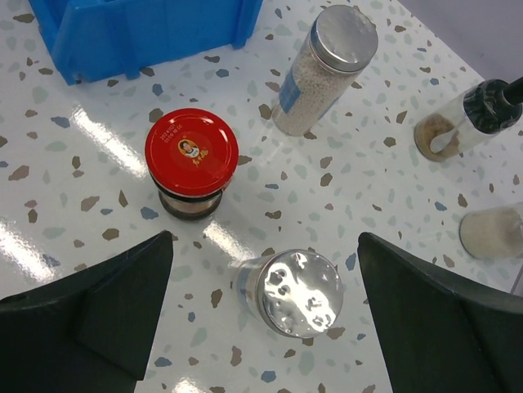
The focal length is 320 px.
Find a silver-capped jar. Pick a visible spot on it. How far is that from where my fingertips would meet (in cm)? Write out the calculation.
Where the fingertips would meet: at (264, 240), depth ~ 14.9 cm
Silver-capped jar: at (298, 292), depth ~ 20.8 cm
Ahead = object depth - fingertip depth = 20.8 - 14.9 = 5.9 cm
Right of the fingertips ~ 2.1 cm
Down from the fingertips ~ 4.1 cm
Total distance = sqrt(ahead**2 + right**2 + down**2) = sqrt(5.9**2 + 2.1**2 + 4.1**2) = 7.5 cm
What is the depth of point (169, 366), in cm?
31.5
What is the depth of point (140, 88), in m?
0.368
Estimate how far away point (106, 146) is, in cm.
34.5
